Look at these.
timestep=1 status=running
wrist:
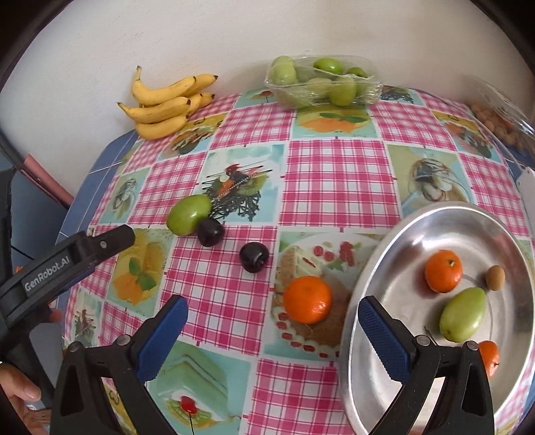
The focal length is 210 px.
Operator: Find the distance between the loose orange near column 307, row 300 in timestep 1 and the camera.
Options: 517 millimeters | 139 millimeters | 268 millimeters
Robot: 139 millimeters
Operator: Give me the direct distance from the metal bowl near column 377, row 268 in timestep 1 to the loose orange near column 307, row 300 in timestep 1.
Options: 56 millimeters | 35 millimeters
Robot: 56 millimeters
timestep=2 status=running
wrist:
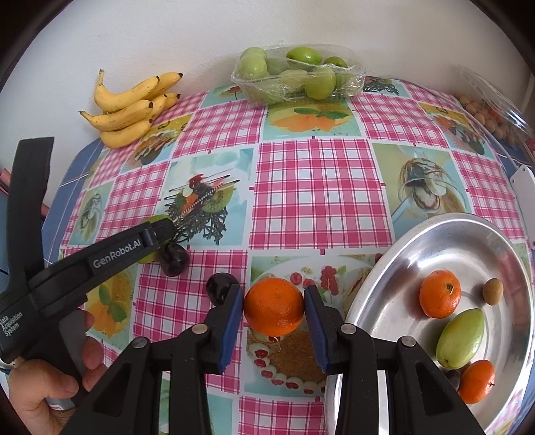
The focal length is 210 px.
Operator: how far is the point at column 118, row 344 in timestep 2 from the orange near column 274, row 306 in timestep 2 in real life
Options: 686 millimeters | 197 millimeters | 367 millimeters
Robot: 197 millimeters
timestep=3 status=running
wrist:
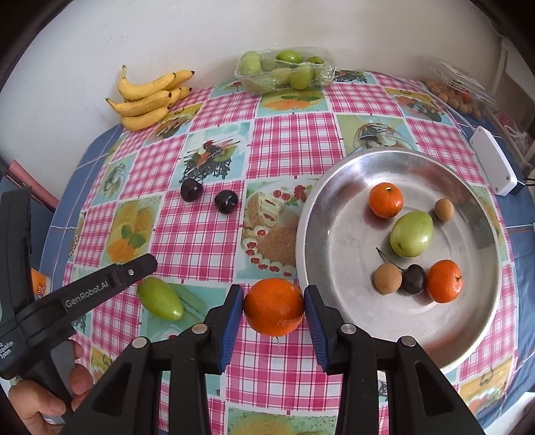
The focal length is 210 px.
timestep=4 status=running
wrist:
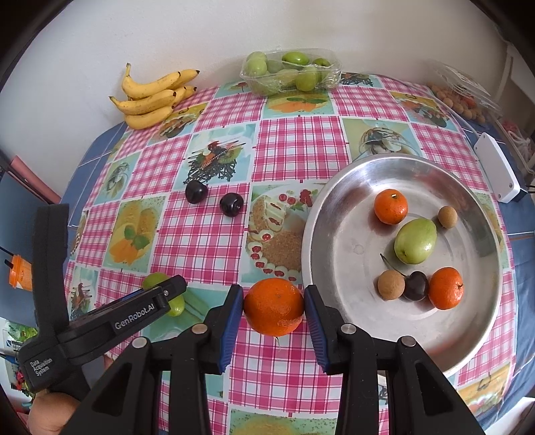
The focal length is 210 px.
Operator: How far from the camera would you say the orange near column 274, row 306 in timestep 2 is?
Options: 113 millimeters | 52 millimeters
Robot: 113 millimeters
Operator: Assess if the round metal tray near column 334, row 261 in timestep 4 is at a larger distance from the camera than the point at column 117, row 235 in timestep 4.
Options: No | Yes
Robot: No
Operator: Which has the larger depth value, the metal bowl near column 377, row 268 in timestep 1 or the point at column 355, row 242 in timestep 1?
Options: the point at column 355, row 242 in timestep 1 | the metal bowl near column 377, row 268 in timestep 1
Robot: the point at column 355, row 242 in timestep 1
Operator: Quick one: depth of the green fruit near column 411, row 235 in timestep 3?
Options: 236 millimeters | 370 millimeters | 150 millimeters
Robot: 150 millimeters
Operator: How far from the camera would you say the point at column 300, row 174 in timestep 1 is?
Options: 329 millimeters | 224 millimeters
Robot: 224 millimeters
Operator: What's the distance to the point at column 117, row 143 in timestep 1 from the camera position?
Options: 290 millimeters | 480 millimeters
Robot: 480 millimeters
